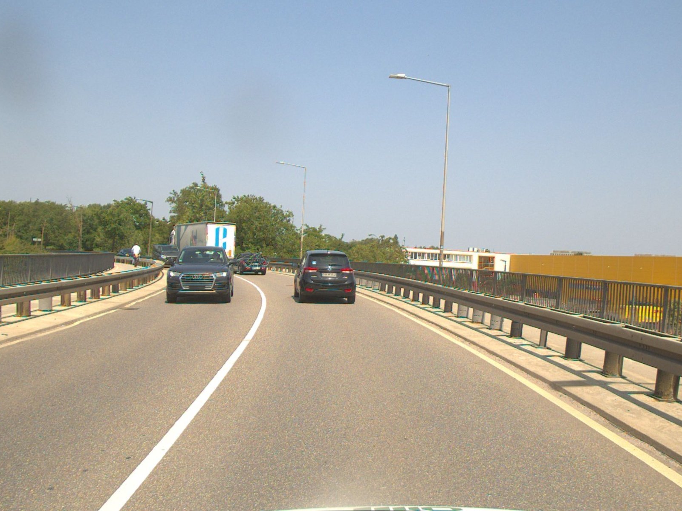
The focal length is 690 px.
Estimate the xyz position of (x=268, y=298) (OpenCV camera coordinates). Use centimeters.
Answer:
(-241, 138, 2312)

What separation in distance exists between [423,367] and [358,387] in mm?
1713

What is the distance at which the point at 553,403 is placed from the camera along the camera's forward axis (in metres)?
7.11

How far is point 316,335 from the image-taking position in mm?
13135

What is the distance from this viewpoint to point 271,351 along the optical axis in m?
10.9

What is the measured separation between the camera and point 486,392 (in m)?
7.78

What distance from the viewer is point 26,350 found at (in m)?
10.9

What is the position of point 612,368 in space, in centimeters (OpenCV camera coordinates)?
(334, 132, 834)

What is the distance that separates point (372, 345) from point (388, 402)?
4555 mm

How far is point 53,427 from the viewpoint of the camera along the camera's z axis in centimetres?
618

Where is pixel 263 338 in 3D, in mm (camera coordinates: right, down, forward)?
(-1391, 1433, 12487)

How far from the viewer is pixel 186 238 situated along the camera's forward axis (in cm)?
6866

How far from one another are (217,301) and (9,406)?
47.6ft

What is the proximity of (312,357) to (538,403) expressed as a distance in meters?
4.09

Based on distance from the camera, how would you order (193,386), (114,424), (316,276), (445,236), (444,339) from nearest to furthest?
1. (114,424)
2. (193,386)
3. (444,339)
4. (316,276)
5. (445,236)

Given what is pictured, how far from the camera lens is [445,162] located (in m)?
29.4

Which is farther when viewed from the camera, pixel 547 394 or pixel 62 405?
pixel 547 394

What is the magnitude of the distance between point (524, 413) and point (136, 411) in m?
3.81

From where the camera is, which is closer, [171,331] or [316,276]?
[171,331]

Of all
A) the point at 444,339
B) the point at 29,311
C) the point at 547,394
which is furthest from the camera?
the point at 29,311

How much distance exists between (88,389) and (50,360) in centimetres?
237

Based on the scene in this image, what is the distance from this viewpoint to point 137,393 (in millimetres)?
7646

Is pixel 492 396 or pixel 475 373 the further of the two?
pixel 475 373
